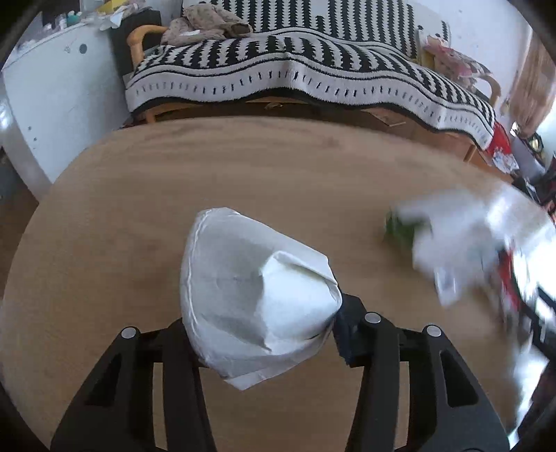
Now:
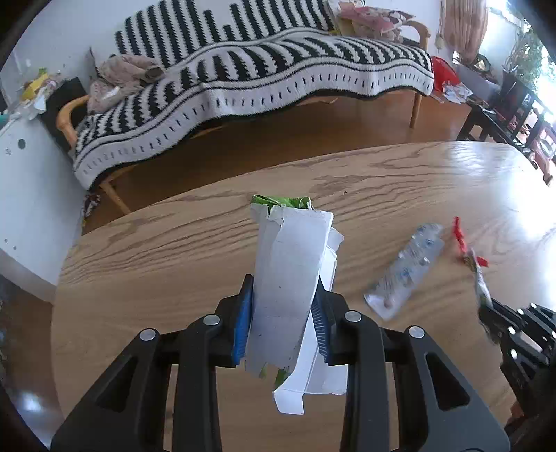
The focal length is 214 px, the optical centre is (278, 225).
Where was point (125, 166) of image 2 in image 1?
[179, 102]
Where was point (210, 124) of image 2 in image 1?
[278, 93]
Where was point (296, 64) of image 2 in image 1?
[379, 71]
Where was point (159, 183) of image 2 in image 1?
hidden
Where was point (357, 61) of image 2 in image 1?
[433, 91]
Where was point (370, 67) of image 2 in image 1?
[442, 101]
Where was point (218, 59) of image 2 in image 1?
[305, 40]
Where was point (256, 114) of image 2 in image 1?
[326, 101]
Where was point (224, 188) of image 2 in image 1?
[304, 126]
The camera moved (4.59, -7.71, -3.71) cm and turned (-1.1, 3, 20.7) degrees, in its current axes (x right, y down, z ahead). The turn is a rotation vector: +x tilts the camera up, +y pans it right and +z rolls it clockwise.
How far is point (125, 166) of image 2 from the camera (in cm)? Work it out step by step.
Match in image 1: (179, 102)
Lens distortion: too large to triangulate
Depth ≈ 61.9 cm
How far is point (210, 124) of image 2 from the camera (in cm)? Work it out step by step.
Match in image 1: (278, 93)
Lens distortion: too large to triangulate
Depth ≈ 63.1 cm
